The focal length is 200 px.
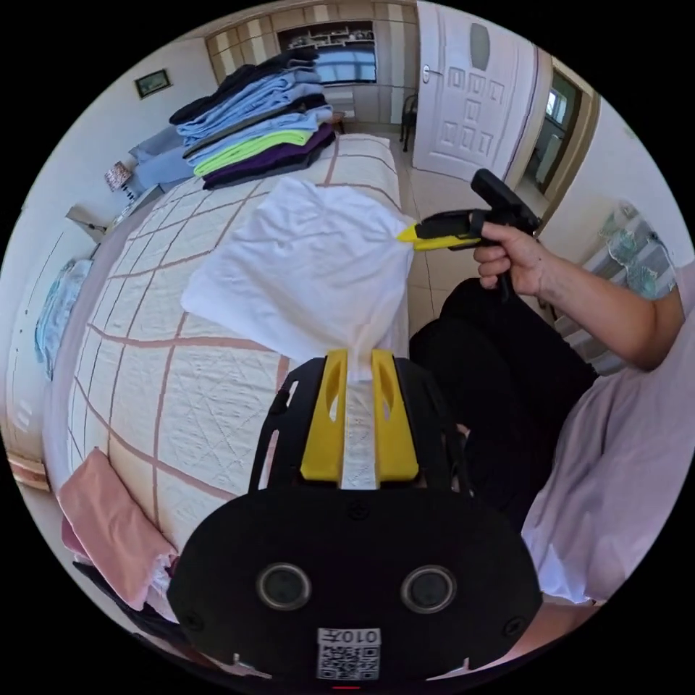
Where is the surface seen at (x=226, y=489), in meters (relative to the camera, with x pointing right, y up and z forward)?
(-0.125, -0.135, 0.153)

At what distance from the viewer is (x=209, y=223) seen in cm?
30.4

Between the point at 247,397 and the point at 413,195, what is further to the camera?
the point at 413,195

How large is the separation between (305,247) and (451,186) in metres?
1.720

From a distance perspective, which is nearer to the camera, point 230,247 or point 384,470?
point 384,470

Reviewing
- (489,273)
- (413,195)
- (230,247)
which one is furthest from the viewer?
(413,195)

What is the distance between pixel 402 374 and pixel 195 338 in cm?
25.1

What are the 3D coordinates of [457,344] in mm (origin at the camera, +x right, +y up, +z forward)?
(139, 13, 242)

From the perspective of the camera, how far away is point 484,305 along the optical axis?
25.4 centimetres

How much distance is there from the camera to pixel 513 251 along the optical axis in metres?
0.155

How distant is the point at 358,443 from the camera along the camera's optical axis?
17.8 cm

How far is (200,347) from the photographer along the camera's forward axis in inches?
8.15

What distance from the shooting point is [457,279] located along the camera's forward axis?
85.1 cm

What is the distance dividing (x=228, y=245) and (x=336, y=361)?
260 mm

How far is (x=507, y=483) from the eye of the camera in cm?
18.7

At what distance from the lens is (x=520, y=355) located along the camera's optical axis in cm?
22.7

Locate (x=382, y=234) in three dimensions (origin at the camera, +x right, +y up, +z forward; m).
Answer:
(0.042, 0.155, 0.234)

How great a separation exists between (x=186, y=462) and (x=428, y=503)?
9.71 inches

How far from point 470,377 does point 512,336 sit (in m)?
0.096

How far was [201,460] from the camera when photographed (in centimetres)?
16.2

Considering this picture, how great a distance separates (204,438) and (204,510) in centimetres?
8.6

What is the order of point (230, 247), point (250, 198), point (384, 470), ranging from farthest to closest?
point (250, 198) > point (230, 247) > point (384, 470)
